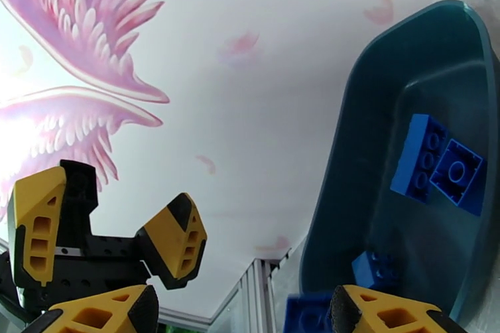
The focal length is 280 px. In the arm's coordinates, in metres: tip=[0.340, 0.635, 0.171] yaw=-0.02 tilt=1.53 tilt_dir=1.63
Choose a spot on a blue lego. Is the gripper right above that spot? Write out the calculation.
Blue lego: at (425, 141)
Going straight down, the gripper lands at: (447, 313)
Gap right in the image ≈ 0.066 m, ignoring height (the point only appears left of the landing spot because of the viewpoint)
Gap up in the image ≈ 0.105 m
Image right, in the arm's axes = (cos(yaw), sin(yaw)) = (cos(-0.02), sin(-0.02)) = (1.000, -0.020)
Image up, in the arm's axes = (-sin(yaw), cos(yaw)) = (0.020, 1.000)
Move = gap right × image right + gap up × image up = 0.066 × (1.000, -0.020) + 0.105 × (0.020, 1.000) = (0.068, 0.104) m
New position = tip + move = (0.340, 0.635) + (0.068, 0.104) = (0.408, 0.739) m
Length of the move = √(0.068² + 0.104²) = 0.124 m
Lined up (within 0.02 m)? 0.124 ≥ 0.02, so no
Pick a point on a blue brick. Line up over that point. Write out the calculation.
Blue brick: at (373, 268)
Going straight down, the gripper lands at: (447, 313)
Gap right in the image ≈ -0.028 m
Gap up in the image ≈ 0.062 m
Image right, in the arm's axes = (cos(yaw), sin(yaw)) = (cos(-0.02), sin(-0.02)) = (1.000, -0.020)
Image up, in the arm's axes = (-sin(yaw), cos(yaw)) = (0.020, 1.000)
Move = gap right × image right + gap up × image up = -0.028 × (1.000, -0.020) + 0.062 × (0.020, 1.000) = (-0.027, 0.063) m
New position = tip + move = (0.340, 0.635) + (-0.027, 0.063) = (0.313, 0.698) m
Length of the move = √((-0.027)² + 0.063²) = 0.069 m
Lined up already (within 0.02 m)? 0.069 ≥ 0.02, so no
